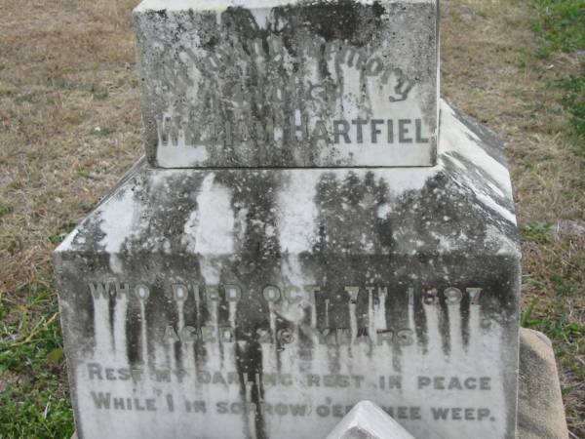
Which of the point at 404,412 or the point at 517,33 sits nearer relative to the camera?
the point at 404,412

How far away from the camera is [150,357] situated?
2320 millimetres

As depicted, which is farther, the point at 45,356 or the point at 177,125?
the point at 45,356

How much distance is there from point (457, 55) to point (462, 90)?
104 centimetres

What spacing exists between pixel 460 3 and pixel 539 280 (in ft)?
21.1

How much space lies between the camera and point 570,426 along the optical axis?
2982 millimetres

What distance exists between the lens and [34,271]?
4.04 metres

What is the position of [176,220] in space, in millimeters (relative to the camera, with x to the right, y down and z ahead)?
(-311, 4, 2242)

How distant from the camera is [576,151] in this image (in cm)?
534

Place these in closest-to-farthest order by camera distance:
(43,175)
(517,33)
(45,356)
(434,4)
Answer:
(434,4) < (45,356) < (43,175) < (517,33)

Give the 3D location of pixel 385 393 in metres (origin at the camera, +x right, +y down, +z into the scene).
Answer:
(0.25, 0.48, 2.28)

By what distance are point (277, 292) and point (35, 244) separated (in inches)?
97.3

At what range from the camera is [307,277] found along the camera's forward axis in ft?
7.18

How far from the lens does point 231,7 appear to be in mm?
2152

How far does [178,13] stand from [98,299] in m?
0.80

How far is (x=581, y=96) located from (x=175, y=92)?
195 inches

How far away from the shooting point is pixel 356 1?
2.10 metres

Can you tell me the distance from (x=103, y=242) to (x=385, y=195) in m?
0.77

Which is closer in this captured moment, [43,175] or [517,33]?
[43,175]

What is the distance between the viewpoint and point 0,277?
13.0 feet

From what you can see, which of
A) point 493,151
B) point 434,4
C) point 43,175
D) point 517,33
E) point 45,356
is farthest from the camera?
point 517,33

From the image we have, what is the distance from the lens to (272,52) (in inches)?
85.5

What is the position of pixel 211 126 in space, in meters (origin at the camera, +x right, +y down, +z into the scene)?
(-0.22, -0.25, 2.27)
